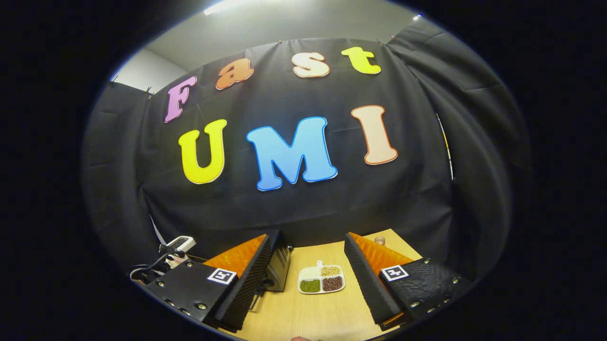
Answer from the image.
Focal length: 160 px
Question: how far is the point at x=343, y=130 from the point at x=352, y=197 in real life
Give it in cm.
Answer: About 30.0 centimeters

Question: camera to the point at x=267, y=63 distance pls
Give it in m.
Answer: About 0.548 meters

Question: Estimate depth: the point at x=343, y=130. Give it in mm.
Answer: About 558 millimeters

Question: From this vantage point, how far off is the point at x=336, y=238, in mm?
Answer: About 586 millimeters

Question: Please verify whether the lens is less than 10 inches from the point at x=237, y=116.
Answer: No

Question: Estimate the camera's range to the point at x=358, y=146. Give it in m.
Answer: About 0.560 meters

